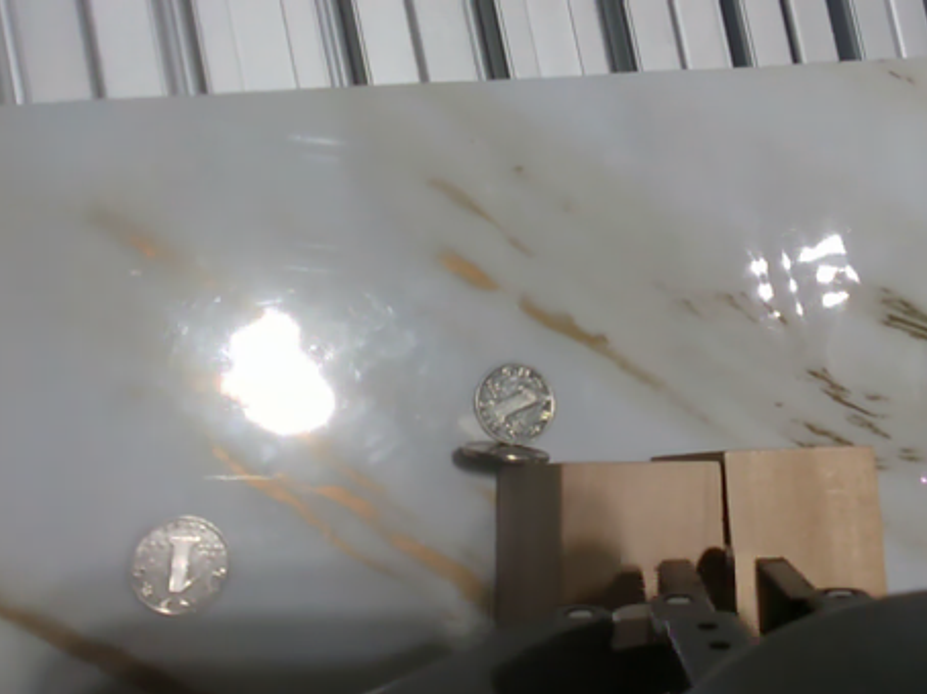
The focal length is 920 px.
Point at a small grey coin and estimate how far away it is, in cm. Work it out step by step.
Pixel: (180, 554)
Opposite edges: (179, 517), (179, 613)
Span in pixels = 613 - 517 = 96 px
Real span ~ 2.5 cm
Distance = focal length * real span / span in pixels = 920 * 2.5 / 96 = 24.0 cm
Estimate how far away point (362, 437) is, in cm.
26.2
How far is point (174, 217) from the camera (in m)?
0.252
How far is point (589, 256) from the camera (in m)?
0.293
